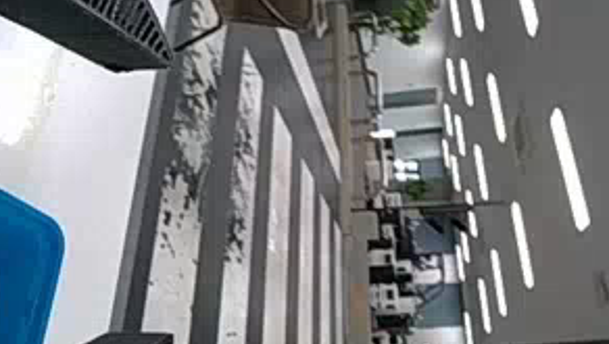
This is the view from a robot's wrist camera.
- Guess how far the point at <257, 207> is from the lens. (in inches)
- Looks like 130 in.
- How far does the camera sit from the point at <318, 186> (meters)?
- Approximately 5.39 m.
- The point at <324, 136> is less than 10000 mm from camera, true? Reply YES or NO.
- YES
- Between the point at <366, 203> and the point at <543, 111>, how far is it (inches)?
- About 129 in, straight-line.
